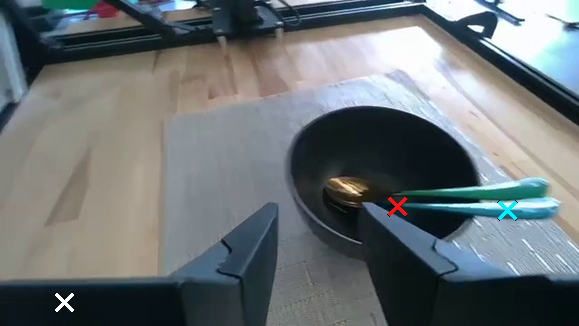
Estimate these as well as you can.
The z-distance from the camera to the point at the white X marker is 0.034 m.
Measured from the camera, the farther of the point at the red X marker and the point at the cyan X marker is the point at the red X marker.
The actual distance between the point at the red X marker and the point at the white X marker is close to 0.236 m.
